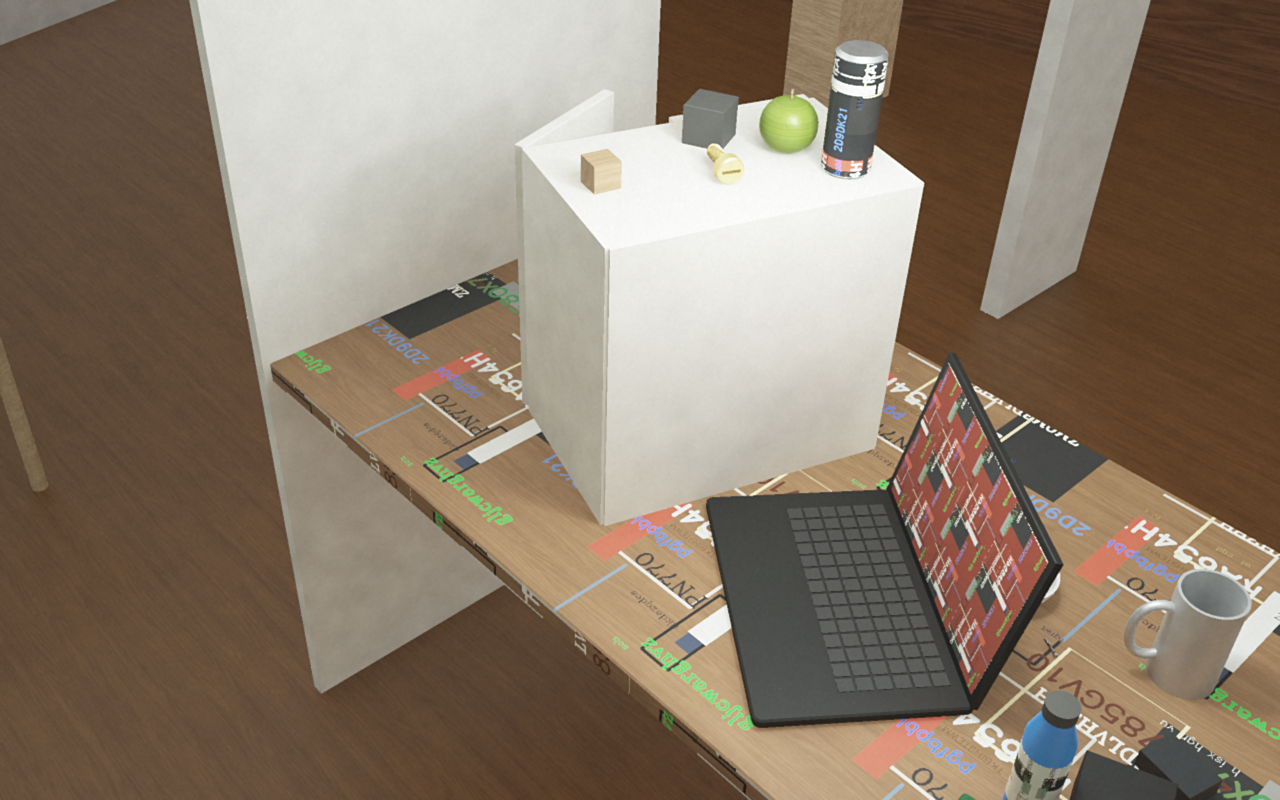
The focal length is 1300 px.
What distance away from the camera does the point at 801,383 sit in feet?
4.751

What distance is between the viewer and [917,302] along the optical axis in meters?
3.017

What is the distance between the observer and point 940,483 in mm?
1362

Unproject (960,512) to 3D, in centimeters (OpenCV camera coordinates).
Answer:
(32.4, 11.4, 131.1)

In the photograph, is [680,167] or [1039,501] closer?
[680,167]

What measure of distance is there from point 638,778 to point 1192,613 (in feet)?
3.165

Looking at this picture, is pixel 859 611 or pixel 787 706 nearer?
pixel 787 706

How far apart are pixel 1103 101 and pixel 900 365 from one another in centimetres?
142.0

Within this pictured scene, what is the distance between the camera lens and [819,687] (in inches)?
49.44

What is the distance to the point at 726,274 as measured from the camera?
1.309 m

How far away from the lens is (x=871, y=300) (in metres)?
1.419

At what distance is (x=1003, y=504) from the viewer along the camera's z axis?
1230 mm

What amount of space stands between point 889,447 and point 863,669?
372 mm

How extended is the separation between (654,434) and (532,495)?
17.8 centimetres

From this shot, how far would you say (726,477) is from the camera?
148.5 centimetres

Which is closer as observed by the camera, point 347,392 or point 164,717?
point 347,392

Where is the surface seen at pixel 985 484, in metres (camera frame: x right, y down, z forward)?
(0.338, 0.083, 1.268)
